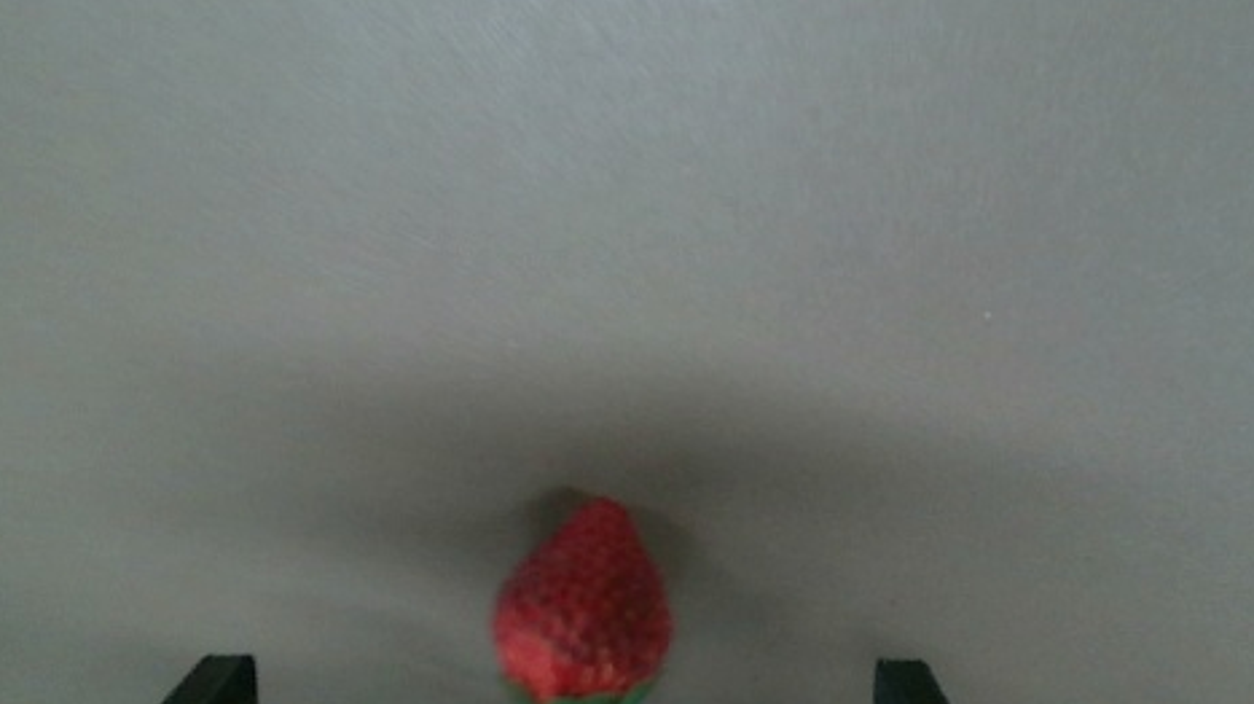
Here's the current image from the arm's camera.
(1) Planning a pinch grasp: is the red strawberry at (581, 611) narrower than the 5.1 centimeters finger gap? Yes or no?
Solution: Yes
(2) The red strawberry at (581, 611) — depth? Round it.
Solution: 17 centimeters
